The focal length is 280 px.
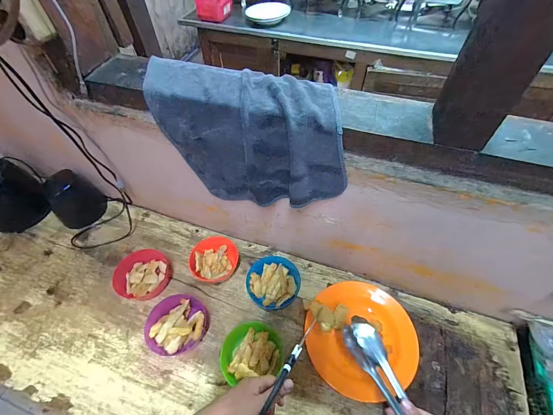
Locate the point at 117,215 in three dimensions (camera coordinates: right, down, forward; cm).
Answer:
(-43.8, 2.2, 76.0)

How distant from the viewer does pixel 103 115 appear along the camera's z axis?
50.2 centimetres

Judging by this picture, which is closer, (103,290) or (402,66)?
(103,290)

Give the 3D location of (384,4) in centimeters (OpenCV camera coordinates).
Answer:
(57.0, -106.8, 144.6)

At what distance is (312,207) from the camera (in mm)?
512

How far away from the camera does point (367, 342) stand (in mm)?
426

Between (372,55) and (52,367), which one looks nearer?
(52,367)

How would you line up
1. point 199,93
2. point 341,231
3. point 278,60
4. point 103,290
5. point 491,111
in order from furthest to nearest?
point 278,60
point 103,290
point 341,231
point 199,93
point 491,111

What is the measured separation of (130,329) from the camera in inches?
22.97

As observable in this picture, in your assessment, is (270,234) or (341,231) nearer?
(341,231)

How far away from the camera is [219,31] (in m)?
1.44

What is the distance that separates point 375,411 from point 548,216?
415 millimetres

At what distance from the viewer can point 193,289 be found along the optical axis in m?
0.64

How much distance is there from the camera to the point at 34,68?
46.2 centimetres

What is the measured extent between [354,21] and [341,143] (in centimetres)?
150.5

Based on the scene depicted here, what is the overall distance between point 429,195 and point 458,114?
0.362ft

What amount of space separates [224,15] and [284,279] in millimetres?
1476

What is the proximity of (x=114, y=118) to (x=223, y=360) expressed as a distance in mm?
485

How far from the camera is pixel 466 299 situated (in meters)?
0.58

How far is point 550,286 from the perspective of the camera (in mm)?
492

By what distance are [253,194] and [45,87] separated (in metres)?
0.41

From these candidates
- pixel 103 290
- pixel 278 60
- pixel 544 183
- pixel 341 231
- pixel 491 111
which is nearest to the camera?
pixel 491 111

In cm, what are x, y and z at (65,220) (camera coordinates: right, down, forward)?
(-55.1, 3.4, 72.1)
